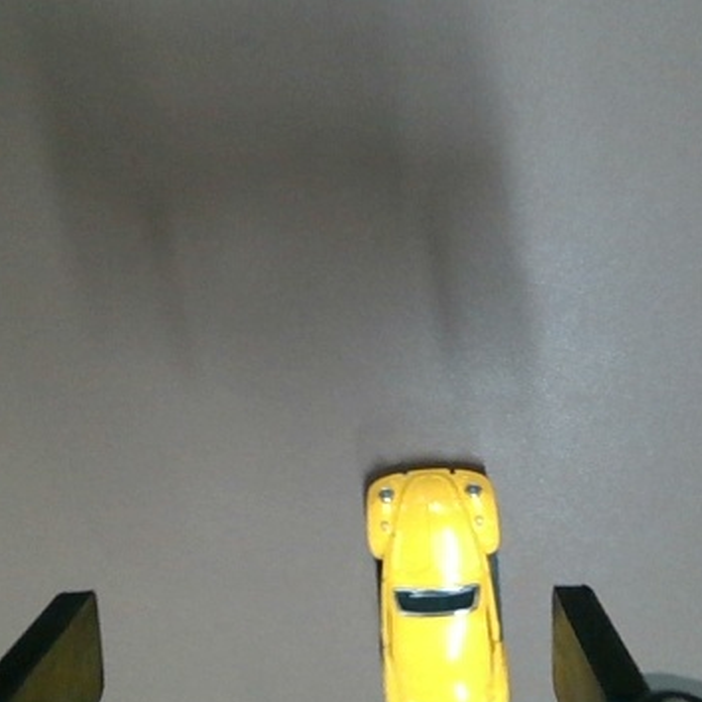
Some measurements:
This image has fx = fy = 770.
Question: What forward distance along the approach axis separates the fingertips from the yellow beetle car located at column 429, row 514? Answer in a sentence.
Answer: Along where the gripper points, the separation between its tips and the yellow beetle car is 79 millimeters.

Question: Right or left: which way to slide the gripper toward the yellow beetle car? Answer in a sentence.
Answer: To grasp the yellow beetle car, the jaws have to slide right.

